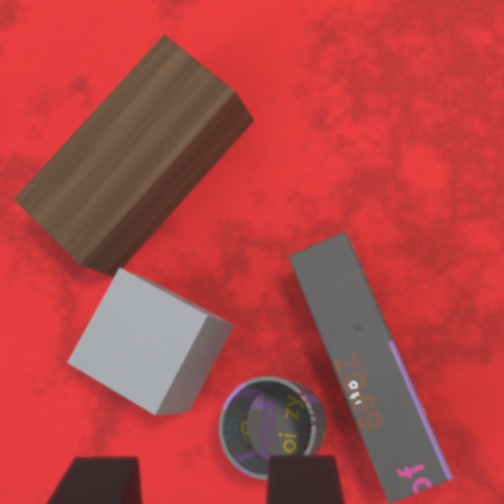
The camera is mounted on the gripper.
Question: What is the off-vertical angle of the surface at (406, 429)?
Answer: 90 deg

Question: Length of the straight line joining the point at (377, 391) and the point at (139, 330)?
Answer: 9.5 cm

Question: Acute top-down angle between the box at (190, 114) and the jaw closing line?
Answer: 47 deg

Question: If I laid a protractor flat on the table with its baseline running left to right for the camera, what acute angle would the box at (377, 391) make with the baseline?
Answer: 69 deg

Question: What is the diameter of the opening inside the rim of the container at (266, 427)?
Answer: 3.4 cm

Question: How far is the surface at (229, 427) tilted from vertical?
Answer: 2 deg

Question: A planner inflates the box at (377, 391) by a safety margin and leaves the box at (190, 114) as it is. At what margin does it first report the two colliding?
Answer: 6.4 cm

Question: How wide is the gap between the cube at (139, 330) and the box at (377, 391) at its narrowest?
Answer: 3.7 cm

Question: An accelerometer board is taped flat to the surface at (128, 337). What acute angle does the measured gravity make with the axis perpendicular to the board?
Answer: 0 deg

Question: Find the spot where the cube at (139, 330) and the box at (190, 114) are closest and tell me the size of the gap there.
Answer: 1.6 cm

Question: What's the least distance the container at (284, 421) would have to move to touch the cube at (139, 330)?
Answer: 2.1 cm

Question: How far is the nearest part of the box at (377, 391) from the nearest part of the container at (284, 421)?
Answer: 1.3 cm

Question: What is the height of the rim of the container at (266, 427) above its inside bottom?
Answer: 3.7 cm

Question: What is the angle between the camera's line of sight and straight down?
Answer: 17 deg

